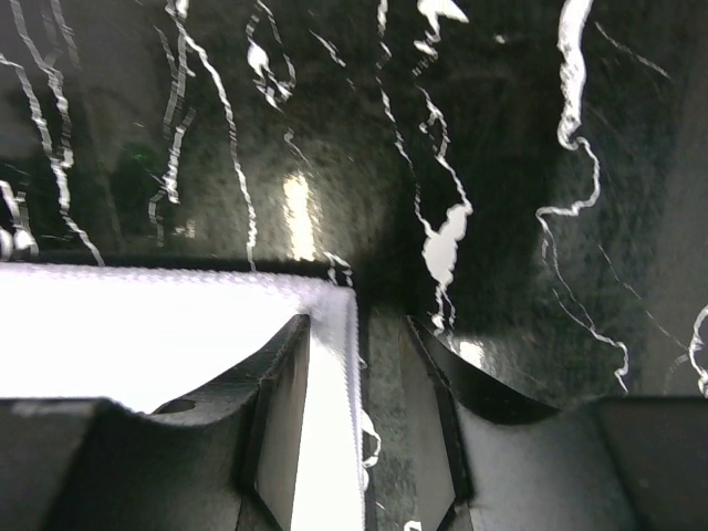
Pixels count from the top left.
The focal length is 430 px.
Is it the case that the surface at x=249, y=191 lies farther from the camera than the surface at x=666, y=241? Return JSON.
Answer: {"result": true}
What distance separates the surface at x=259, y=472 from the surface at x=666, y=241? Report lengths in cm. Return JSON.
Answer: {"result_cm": 12.9}
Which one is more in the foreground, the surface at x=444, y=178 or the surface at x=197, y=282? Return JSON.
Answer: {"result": "surface at x=444, y=178"}
